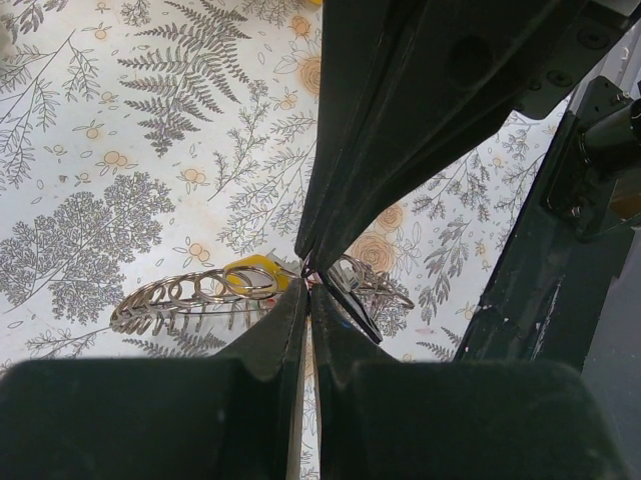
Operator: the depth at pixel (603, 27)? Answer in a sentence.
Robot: It's about 8.2 cm away.
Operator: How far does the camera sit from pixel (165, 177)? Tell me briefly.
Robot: Close to 30.7 cm.
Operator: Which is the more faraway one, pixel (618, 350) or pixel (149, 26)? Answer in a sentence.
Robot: Pixel (618, 350), it's more distant.
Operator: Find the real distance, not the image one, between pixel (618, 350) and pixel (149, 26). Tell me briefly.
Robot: Looks like 53.4 cm.
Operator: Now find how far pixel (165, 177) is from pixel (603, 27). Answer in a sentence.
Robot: That's roughly 28.6 cm.
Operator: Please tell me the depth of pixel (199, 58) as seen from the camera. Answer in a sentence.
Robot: Its depth is about 33.6 cm.
